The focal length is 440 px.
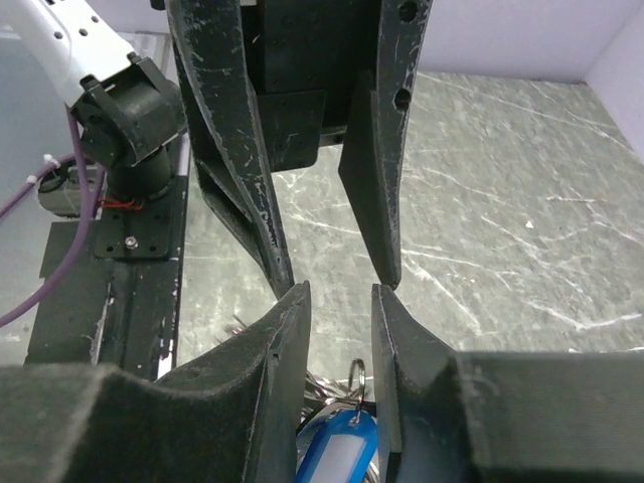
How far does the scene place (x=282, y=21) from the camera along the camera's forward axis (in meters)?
0.159

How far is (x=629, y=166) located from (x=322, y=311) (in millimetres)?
572

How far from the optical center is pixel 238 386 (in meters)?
0.063

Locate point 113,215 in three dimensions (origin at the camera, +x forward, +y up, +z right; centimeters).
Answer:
(47.9, 2.7, -21.9)

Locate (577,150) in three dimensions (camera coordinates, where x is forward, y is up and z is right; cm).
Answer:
(66.8, 14.7, 41.2)

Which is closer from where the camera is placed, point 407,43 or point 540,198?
point 407,43

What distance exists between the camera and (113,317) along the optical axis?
0.424 metres

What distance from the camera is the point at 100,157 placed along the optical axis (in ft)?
1.372

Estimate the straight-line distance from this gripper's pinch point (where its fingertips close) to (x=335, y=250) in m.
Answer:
0.352

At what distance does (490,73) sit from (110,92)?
66.0 cm

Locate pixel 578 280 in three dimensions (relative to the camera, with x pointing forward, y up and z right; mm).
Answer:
(521, -49, 322)

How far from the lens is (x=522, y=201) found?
586 mm

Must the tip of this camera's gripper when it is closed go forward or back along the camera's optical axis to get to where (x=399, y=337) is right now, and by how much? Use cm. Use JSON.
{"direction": "back", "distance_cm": 5.6}

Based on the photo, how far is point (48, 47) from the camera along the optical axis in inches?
14.47

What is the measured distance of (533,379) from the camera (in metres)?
0.032

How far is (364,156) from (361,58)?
0.040 metres

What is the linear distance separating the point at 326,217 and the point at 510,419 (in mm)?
496

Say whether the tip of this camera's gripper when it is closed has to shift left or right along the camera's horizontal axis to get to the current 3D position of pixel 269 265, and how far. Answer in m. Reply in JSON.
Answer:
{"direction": "left", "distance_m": 0.028}

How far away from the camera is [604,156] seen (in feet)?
2.192

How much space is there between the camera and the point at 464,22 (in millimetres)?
690

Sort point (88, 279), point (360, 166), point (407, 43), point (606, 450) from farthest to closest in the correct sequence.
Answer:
point (88, 279)
point (360, 166)
point (407, 43)
point (606, 450)

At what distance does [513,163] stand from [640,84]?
0.298 metres

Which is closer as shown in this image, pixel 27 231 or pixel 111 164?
pixel 111 164

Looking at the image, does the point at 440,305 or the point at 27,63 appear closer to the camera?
the point at 440,305

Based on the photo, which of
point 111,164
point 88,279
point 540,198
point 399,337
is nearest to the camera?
point 399,337

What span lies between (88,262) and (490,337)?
42.3 cm

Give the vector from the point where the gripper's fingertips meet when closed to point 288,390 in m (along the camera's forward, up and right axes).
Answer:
(-0.049, -0.016, -0.015)
